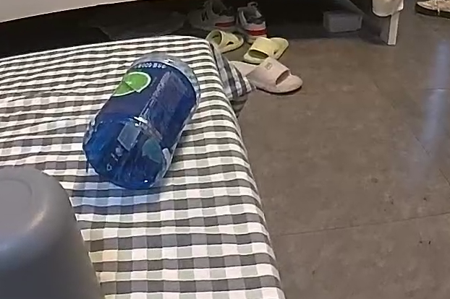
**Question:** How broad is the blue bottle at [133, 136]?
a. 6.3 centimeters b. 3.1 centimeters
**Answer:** a

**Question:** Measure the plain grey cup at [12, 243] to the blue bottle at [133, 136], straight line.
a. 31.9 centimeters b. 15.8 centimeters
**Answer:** b

